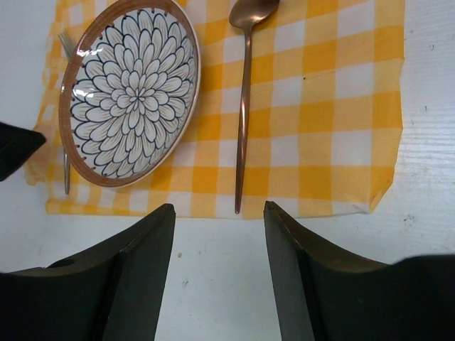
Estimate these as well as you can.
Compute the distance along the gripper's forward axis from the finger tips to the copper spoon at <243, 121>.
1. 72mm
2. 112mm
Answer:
2
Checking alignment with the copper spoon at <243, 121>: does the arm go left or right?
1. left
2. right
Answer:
2
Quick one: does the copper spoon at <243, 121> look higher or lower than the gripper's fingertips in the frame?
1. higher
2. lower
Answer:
1
